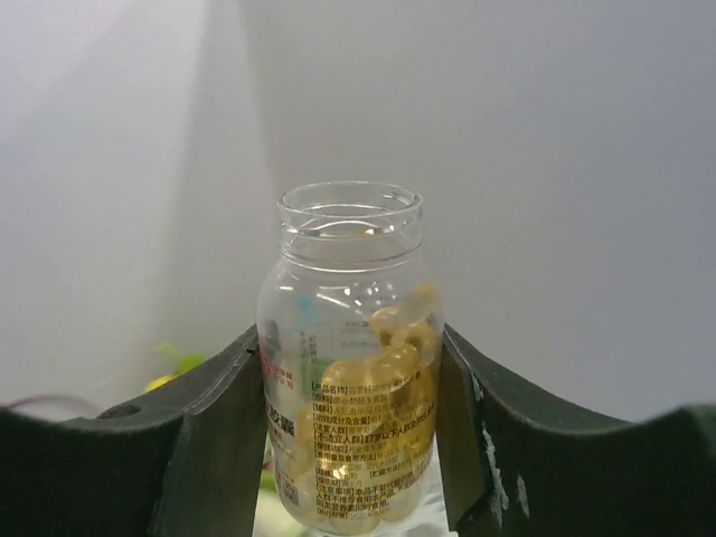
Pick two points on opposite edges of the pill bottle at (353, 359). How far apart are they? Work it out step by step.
Actual span: about 4.6 cm
Endpoints: (261, 359), (439, 359)
Span in the image = 439 - 261 = 178 px
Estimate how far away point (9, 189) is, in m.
0.658
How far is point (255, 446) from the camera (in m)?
0.115
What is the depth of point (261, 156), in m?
0.714
